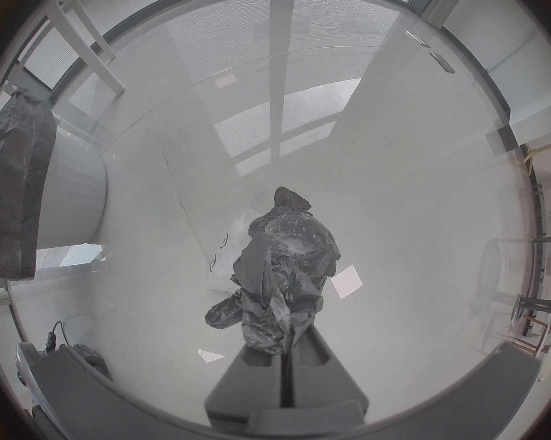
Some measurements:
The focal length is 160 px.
Query: Find the depth of point (210, 346). I need it in millimeters. A rough figure will do. Format: JSON
Result: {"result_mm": 190}
Query: Is point (176, 234) at less than 80 millimetres from the camera? Format: JSON
Result: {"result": false}
Query: Is point (232, 144) in excess of 400 millimetres from the lens? Format: JSON
Result: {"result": false}
